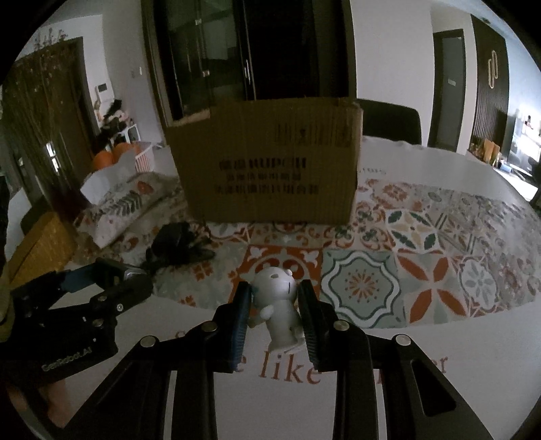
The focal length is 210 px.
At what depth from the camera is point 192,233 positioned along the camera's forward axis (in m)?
0.258

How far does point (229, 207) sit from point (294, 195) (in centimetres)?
9.0

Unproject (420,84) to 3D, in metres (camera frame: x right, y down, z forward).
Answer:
(0.997, -1.007, 0.873)

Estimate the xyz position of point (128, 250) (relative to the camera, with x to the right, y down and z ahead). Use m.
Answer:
(-0.235, 0.029, 0.278)

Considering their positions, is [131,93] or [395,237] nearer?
[395,237]

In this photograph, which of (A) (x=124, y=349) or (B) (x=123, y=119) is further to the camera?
(B) (x=123, y=119)

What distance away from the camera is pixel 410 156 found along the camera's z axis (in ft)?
1.454

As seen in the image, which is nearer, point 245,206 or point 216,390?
point 216,390

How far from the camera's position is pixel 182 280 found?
229 mm

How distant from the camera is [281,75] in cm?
120.4

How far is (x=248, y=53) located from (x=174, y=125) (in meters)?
1.429

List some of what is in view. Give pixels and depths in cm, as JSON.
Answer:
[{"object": "small white figurine", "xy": [279, 305], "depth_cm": 10.0}, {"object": "box", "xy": [267, 159], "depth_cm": 22.2}]

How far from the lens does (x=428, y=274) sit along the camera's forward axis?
194 millimetres

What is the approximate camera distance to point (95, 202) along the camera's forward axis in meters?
0.281

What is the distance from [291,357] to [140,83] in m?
2.070

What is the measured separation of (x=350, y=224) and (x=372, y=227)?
3.2 cm

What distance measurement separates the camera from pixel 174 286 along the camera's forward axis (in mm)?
222

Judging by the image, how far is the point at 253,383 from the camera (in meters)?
0.141
